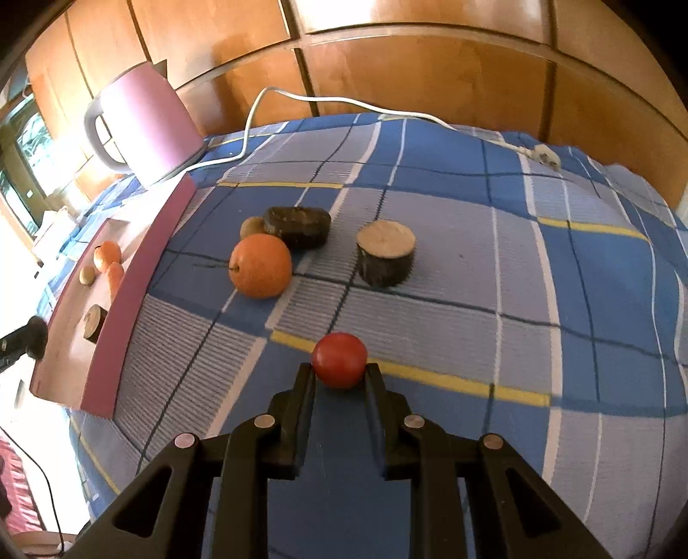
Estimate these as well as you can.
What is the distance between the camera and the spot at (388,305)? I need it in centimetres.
It's about 15.0 centimetres away.

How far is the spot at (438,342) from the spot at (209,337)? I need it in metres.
About 0.138 metres, straight-line.

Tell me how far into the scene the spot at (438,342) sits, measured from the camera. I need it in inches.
Roughly 5.2 inches from the viewpoint.

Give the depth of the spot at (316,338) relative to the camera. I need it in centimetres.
Looks like 14.5 centimetres.

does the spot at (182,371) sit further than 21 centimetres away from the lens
no

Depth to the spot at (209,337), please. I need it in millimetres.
Close to 156 millimetres.

